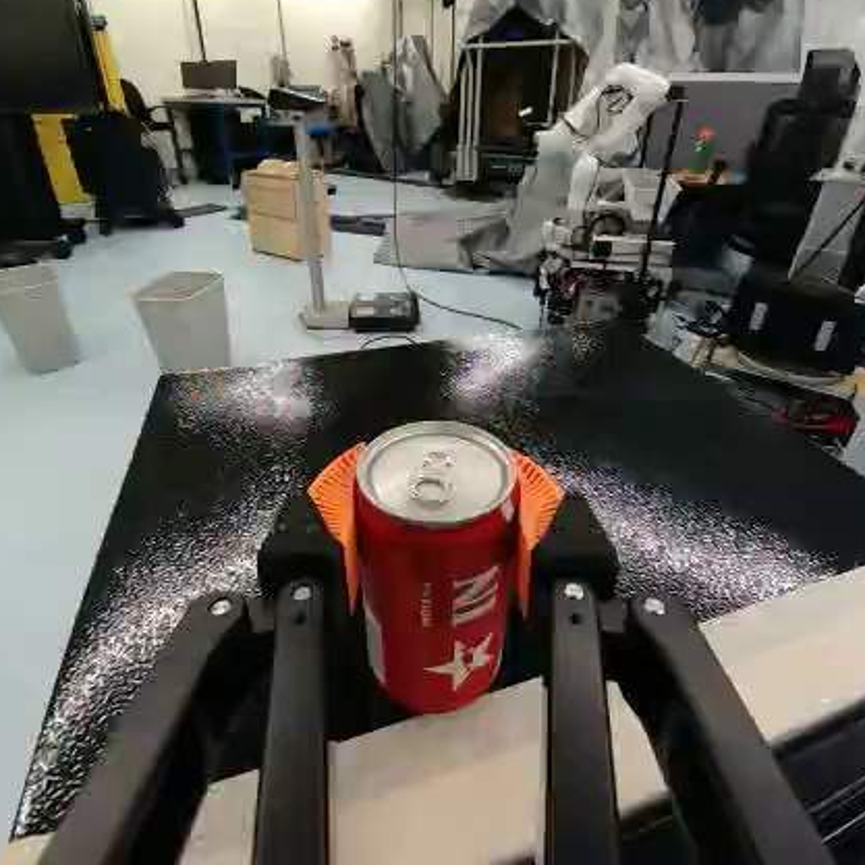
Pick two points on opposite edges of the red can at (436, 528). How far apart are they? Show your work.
Real size ≈ 11.1 cm
Edge pixels: (436, 422), (436, 710)
Apparent size = 710 − 422 = 288 px
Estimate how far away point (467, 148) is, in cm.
529.2
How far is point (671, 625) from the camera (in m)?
0.116
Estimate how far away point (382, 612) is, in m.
0.172
